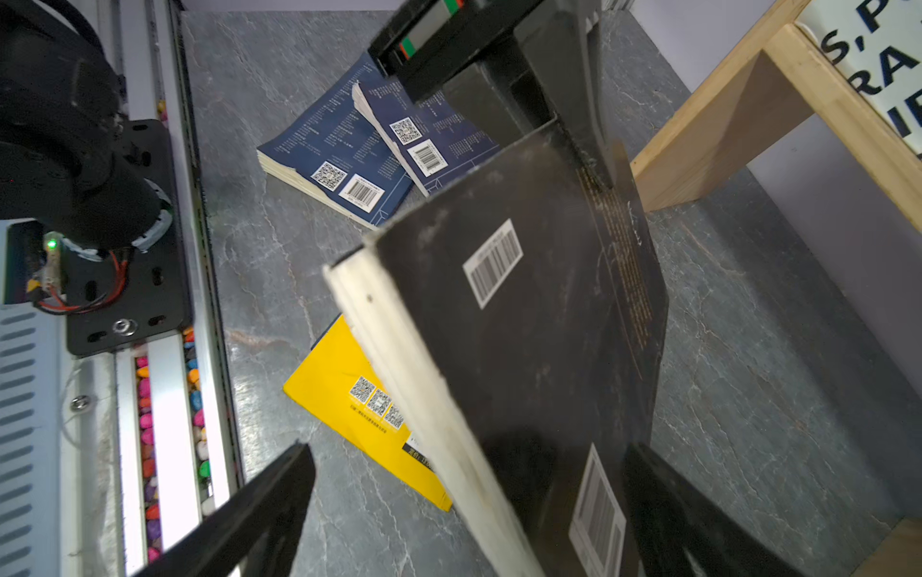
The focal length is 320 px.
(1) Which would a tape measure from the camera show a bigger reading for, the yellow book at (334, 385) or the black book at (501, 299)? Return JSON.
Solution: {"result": "the yellow book"}
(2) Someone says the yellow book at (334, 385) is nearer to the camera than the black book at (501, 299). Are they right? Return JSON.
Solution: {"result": "no"}
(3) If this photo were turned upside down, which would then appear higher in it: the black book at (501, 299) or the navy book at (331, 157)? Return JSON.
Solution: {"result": "the black book"}
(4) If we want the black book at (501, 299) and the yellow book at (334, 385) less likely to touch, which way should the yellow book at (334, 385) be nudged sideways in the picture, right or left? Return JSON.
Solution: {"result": "left"}
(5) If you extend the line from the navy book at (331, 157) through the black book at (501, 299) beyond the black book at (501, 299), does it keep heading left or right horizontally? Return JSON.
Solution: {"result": "right"}
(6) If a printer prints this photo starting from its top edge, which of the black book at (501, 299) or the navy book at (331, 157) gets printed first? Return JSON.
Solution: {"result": "the navy book"}
